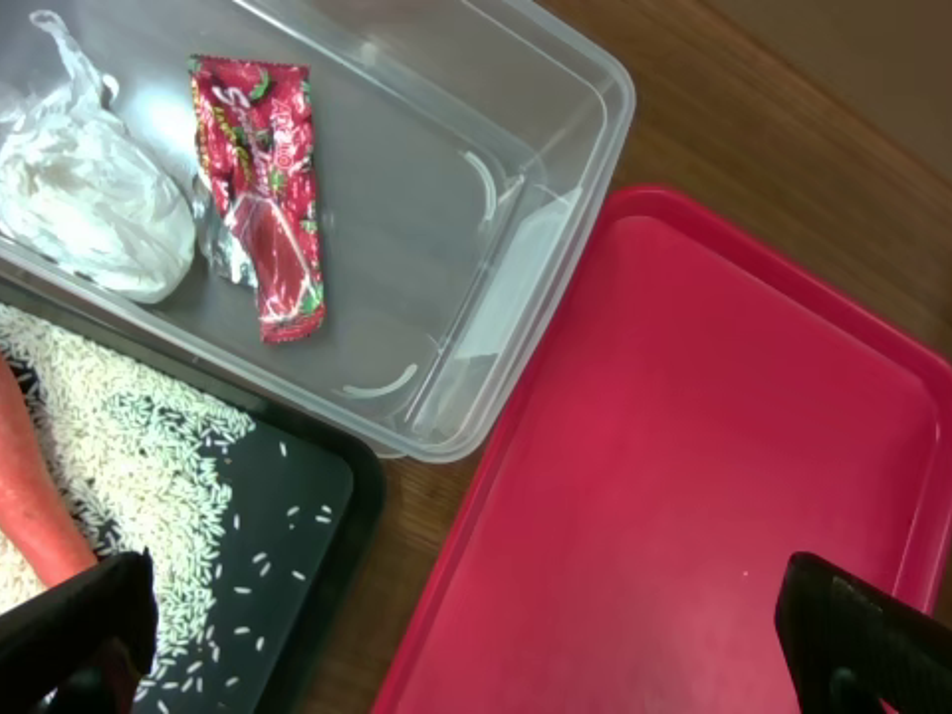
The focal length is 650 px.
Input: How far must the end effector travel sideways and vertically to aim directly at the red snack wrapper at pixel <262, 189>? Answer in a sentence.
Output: Translate 0.100 m to the left and 0.009 m up.
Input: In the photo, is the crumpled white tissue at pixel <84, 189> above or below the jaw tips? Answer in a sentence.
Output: The crumpled white tissue at pixel <84, 189> appears above the jaw tips in the photo.
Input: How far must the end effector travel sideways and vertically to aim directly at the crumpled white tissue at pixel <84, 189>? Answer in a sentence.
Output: Translate 0.157 m to the left and 0.019 m up.
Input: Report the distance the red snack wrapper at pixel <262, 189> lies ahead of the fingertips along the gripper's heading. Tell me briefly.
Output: 0.241 m.
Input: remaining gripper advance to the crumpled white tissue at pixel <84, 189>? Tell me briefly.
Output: 0.193 m.
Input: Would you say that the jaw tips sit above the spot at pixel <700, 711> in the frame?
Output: Yes.
